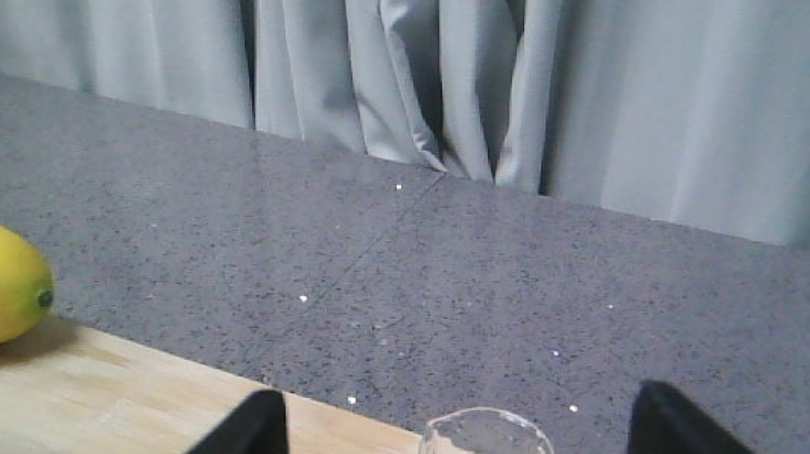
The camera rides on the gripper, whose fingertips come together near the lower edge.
Input: How far in the gripper's pointing direction does the lemon located at x=15, y=293 lie beyond the fingertips? Report lengths in mm. Roughly is fine.
Output: ~233 mm.
Input: Am I to the right of the lemon located at x=15, y=293, meaning I should slide left? Return a boolean.
Output: True
